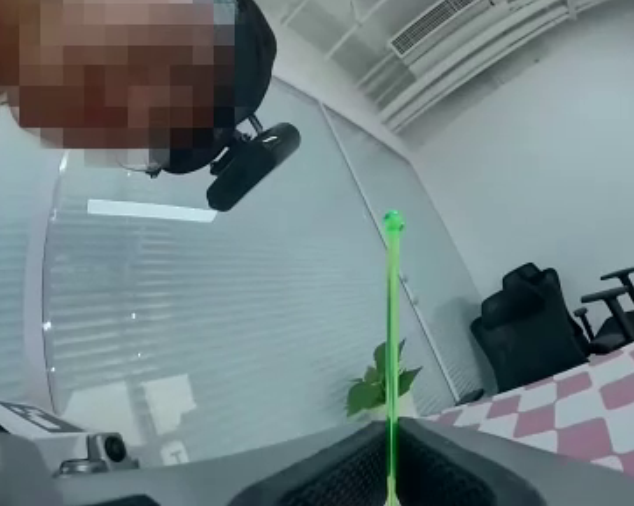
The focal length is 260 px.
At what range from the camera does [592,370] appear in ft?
0.830

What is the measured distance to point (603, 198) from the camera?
1227mm

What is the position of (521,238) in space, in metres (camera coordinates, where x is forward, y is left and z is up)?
(1.699, -1.593, 0.159)

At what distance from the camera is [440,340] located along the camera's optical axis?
3.294 feet

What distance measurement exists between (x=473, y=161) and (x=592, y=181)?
1.030 metres

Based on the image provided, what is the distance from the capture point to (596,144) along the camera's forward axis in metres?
1.266

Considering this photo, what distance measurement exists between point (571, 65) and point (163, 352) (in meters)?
3.127

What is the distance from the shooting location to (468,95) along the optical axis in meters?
2.118

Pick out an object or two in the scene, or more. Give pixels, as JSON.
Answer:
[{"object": "stick", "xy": [393, 337]}]

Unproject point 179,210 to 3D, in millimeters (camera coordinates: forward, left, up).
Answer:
(633, 326, 101)

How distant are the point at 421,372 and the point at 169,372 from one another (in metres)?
0.768

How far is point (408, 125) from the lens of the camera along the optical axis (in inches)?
102.45

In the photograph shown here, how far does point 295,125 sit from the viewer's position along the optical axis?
1217mm

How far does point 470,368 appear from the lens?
1026mm

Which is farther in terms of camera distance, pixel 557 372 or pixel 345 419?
pixel 557 372

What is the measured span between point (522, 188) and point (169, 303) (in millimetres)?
2363

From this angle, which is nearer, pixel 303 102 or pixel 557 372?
pixel 557 372

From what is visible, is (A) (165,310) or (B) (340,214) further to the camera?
(B) (340,214)
